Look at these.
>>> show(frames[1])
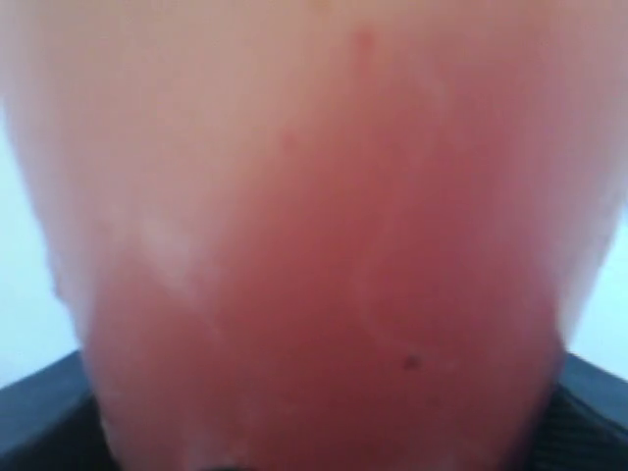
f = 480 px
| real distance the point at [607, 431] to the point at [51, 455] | 0.076 meters |
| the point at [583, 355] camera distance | 0.234 meters |
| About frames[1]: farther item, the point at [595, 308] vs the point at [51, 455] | The point at [595, 308] |
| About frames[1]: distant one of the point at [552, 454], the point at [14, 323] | The point at [14, 323] |
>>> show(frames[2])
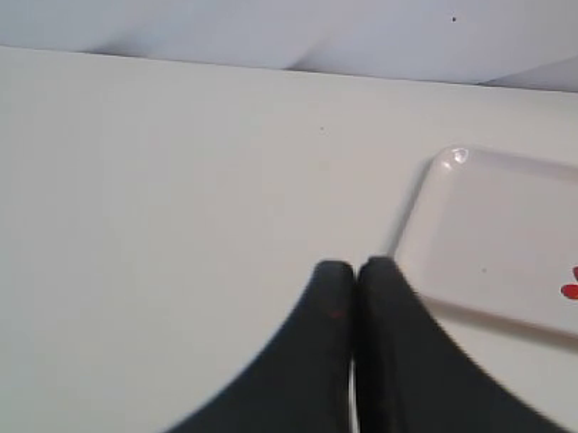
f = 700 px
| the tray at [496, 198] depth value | 0.489 meters |
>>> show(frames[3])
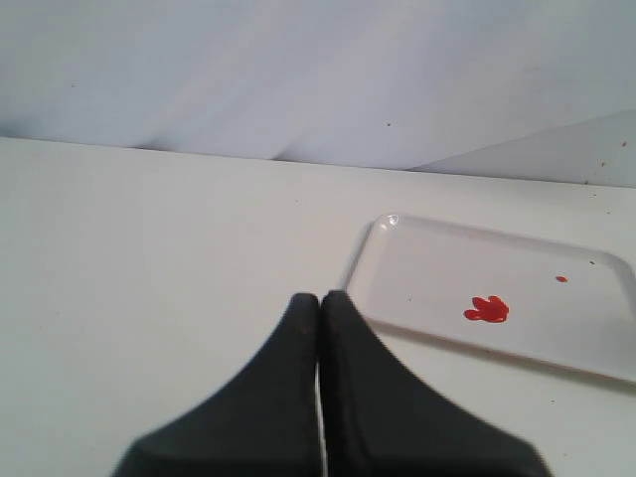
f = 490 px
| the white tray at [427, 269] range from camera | 0.469 meters |
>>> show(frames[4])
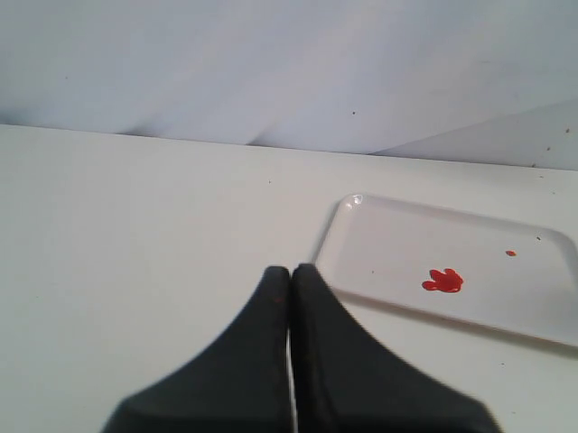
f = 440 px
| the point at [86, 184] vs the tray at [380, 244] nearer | The tray at [380, 244] |
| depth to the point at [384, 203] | 0.542 meters |
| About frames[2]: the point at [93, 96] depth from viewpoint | 0.629 meters |
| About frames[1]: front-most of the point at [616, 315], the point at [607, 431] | The point at [607, 431] |
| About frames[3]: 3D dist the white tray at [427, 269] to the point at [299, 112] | 0.269 meters |
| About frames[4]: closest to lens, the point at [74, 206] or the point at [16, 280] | The point at [16, 280] |
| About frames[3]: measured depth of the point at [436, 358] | 0.372 meters |
